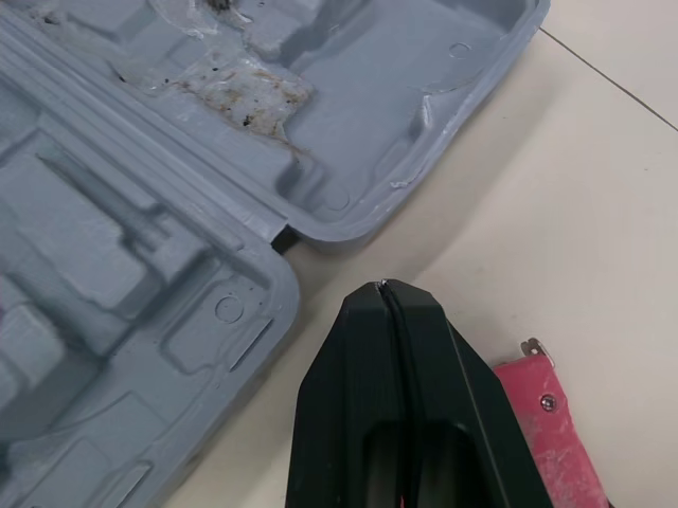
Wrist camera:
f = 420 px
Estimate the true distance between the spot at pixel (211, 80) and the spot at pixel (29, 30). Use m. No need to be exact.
The distance is about 0.07m.
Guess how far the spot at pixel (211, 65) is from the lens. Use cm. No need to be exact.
It's roughly 17cm from the lens.
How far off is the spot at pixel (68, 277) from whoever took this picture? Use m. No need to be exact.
It's about 0.12m away.
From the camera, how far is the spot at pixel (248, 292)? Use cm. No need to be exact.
Depth: 13cm.
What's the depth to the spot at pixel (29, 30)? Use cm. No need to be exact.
15cm or so.
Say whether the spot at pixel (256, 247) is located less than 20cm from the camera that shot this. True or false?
true
